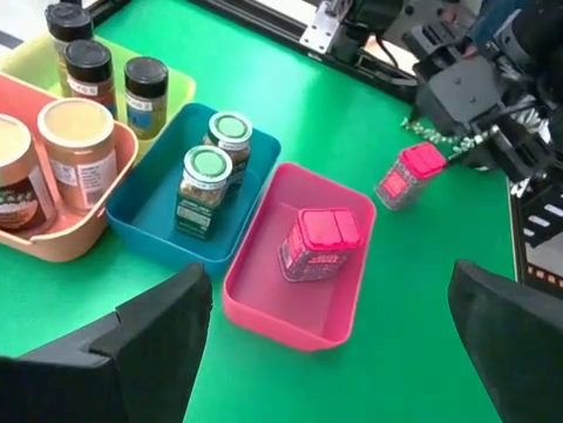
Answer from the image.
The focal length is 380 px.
Which has the larger distance to the camera, the spot at (168, 175) or the spot at (63, 262)? Use a full sentence.
Looking at the spot at (168, 175) and the spot at (63, 262), the one further back is the spot at (168, 175).

Which is at a greater distance from the camera, the spot at (291, 237) or the spot at (250, 103)? Use a full sentence.
For the spot at (291, 237) versus the spot at (250, 103), the deeper object is the spot at (250, 103).

How far into the scene is the spot at (253, 48), counting from the camera, in cm? Roughly is fine. Use a full sentence.
The camera is separated from the spot at (253, 48) by 67 cm.

How far is the spot at (4, 38) from where the picture was taken, in cm? Roughly is fine. Use a full sentence.
Seen from the camera, the spot at (4, 38) lies at a depth of 167 cm.

How far apart, point to point, are the spot at (63, 262) and the spot at (253, 48), in cm? Roughly is fine. Use a full sentence.
The spot at (63, 262) and the spot at (253, 48) sit about 47 cm from each other.

Give the 3D distance separating the spot at (250, 103) and the spot at (291, 237). [cm] Roughly is fine. Use a full sentence.
The distance separating the spot at (250, 103) and the spot at (291, 237) is roughly 27 cm.

Does the spot at (113, 234) fall at a range of less than 20 cm from the camera? True or false?
False

